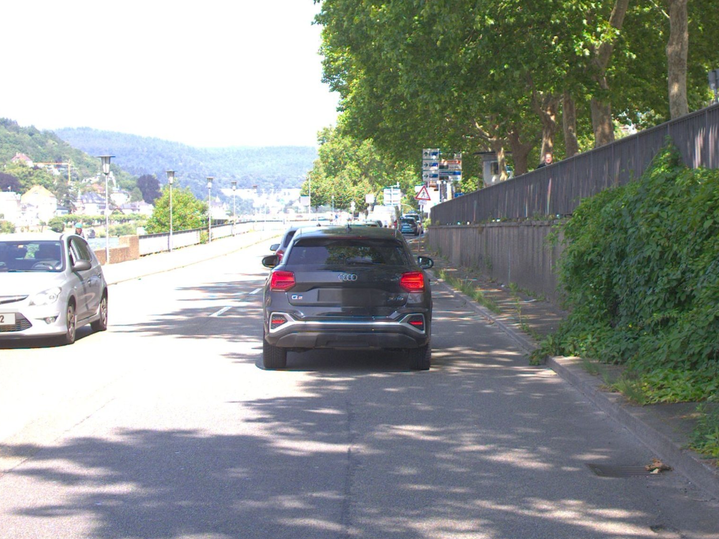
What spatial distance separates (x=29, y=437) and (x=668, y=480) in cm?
453

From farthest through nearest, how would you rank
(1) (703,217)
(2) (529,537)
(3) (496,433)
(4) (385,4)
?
1. (4) (385,4)
2. (1) (703,217)
3. (3) (496,433)
4. (2) (529,537)

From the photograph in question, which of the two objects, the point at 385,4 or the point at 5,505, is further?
the point at 385,4

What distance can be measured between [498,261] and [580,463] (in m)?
33.0

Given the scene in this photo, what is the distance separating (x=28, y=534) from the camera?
7933mm

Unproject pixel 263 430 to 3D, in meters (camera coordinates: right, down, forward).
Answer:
(-0.72, 1.20, 12.13)

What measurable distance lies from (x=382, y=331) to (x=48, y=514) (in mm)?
7917

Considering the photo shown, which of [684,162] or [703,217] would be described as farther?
[684,162]

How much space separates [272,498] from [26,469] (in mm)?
1877

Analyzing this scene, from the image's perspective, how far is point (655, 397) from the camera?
12604 millimetres

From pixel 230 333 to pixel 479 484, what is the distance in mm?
13325

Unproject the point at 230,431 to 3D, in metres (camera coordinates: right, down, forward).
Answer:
(-0.96, 1.20, 12.03)

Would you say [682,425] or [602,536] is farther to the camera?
[682,425]

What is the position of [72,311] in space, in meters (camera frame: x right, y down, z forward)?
(-3.73, 0.55, 21.09)

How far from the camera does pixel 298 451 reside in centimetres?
1101

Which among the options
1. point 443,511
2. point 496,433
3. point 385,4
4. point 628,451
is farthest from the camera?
point 385,4

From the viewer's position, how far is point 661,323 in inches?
618

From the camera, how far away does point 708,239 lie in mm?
13194

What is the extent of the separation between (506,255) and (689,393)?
27.8 meters

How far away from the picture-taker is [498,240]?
143 feet

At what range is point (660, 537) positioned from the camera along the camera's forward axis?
8.24m

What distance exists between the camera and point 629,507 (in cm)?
914

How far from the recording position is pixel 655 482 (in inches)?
401
